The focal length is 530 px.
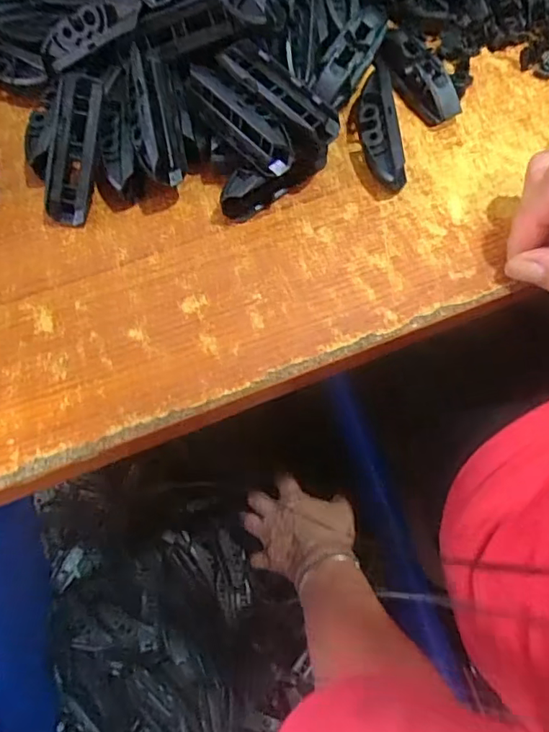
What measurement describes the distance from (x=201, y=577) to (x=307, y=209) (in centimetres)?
46.9

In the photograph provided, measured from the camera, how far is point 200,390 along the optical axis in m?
0.256

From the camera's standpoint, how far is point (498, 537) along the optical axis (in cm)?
33.7

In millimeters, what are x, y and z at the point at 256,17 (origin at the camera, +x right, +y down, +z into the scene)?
(-8, -168, 256)

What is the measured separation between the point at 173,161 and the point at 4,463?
0.169 metres

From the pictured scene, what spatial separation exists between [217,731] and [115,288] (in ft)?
1.680

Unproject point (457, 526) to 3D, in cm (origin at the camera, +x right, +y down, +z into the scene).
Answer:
(12.8, 11.2, 37.3)

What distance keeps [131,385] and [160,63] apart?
0.177 meters

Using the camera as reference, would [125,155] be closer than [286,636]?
Yes

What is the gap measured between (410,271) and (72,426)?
186 mm

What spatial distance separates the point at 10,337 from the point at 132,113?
0.132m

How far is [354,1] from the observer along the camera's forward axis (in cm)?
31.0

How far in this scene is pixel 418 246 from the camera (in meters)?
0.285

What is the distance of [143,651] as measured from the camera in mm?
575

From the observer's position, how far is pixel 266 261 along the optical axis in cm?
28.0

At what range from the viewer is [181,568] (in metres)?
0.613

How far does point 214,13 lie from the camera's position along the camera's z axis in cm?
28.0

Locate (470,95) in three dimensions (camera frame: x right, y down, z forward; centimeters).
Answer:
(11.8, -16.2, 31.9)

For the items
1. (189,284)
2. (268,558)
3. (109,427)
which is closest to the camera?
(109,427)

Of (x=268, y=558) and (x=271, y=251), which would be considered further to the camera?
(x=268, y=558)

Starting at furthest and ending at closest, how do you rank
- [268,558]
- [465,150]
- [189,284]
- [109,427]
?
1. [268,558]
2. [465,150]
3. [189,284]
4. [109,427]

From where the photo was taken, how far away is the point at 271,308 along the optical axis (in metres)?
0.270
